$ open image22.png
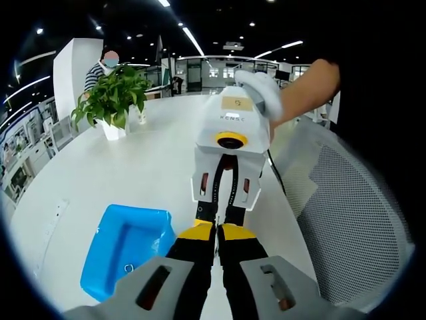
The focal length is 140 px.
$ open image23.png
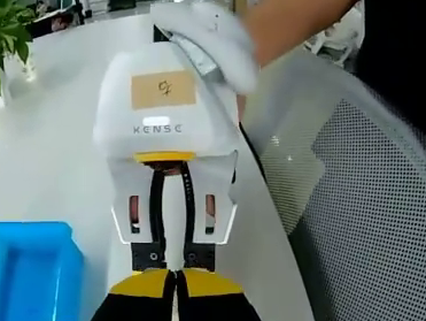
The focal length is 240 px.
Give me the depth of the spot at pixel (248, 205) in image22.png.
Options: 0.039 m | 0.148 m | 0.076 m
0.148 m
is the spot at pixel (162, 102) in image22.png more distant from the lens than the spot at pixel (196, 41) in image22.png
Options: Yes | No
No
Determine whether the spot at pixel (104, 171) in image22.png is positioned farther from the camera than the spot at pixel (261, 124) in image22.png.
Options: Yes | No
Yes
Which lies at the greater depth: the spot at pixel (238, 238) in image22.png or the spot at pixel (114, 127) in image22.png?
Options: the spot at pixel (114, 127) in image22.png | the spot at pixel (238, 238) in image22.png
the spot at pixel (114, 127) in image22.png
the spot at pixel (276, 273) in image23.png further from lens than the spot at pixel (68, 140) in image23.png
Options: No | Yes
No
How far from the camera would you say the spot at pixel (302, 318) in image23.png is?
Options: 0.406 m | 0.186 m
0.186 m
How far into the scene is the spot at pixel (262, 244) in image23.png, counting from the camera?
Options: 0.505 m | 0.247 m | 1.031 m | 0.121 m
0.247 m
